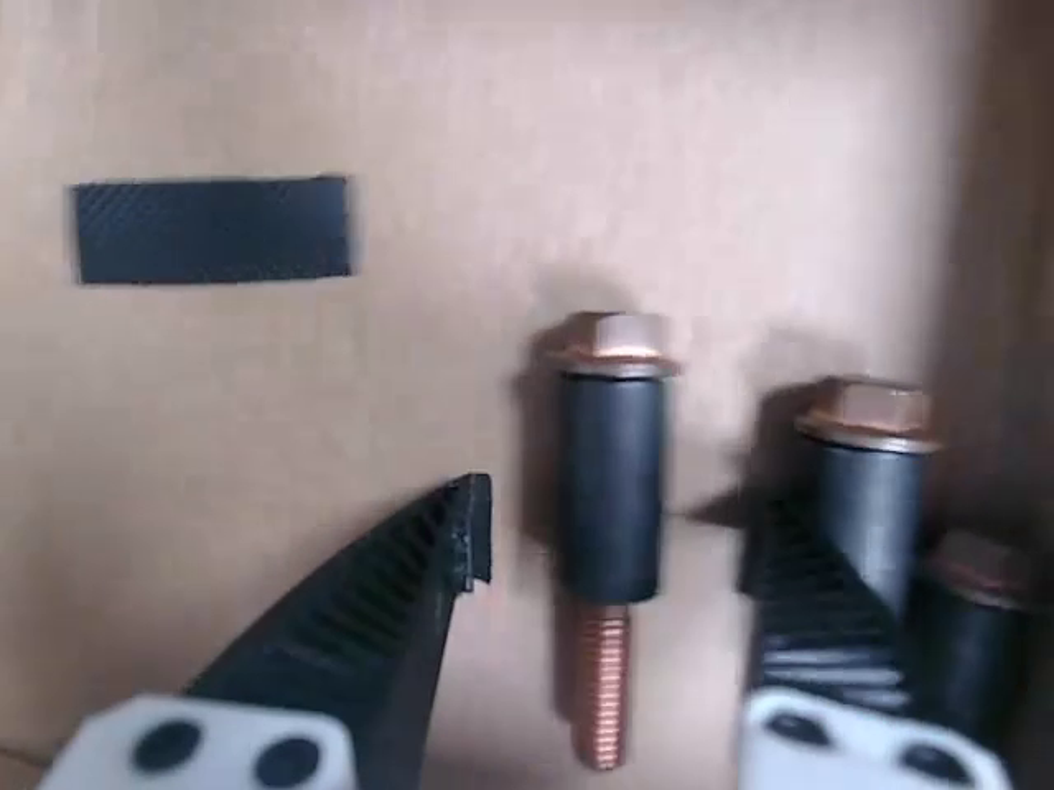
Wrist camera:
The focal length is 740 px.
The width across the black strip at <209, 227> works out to 2 centimeters.
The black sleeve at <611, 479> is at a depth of 12 centimeters.
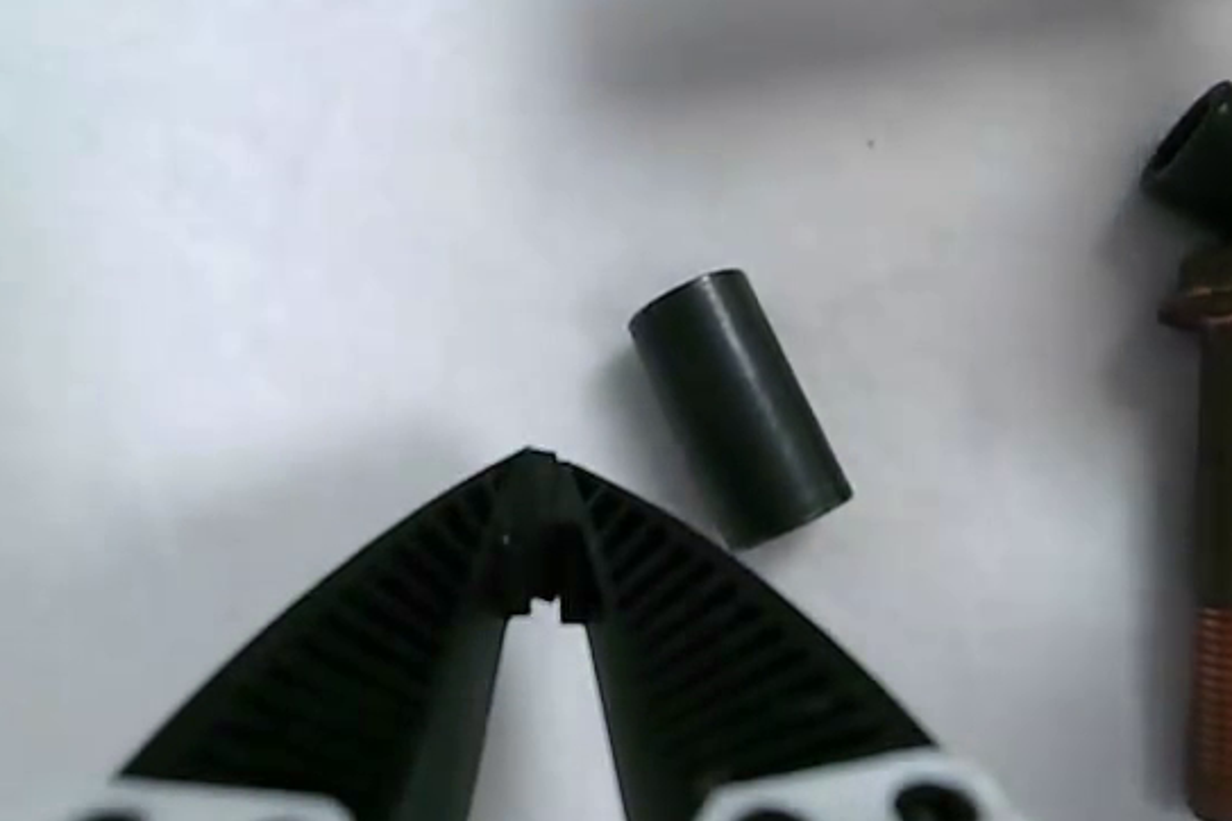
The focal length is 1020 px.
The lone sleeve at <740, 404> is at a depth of 13 centimeters.
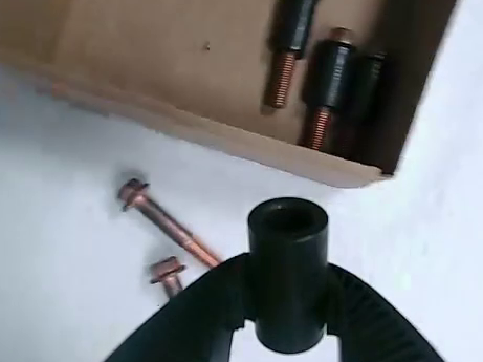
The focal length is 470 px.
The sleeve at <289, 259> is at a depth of 12 centimeters.
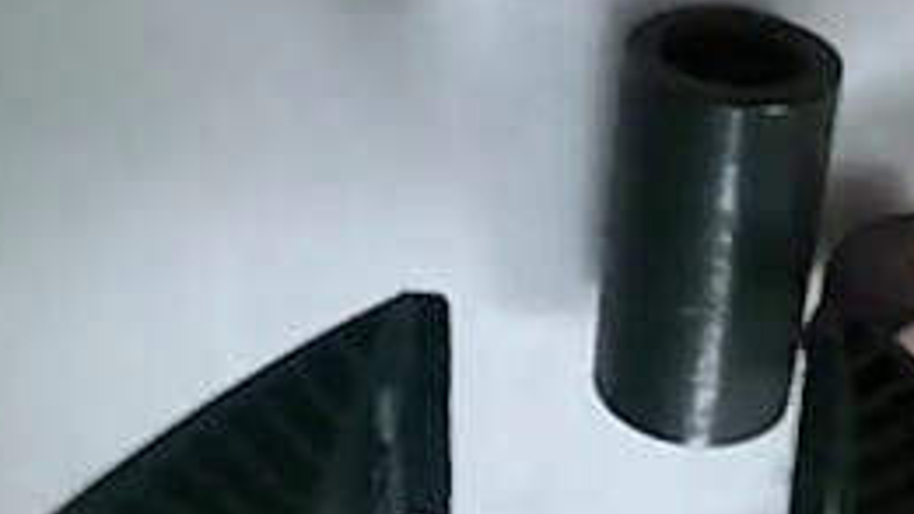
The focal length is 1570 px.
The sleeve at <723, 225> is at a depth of 12 centimeters.
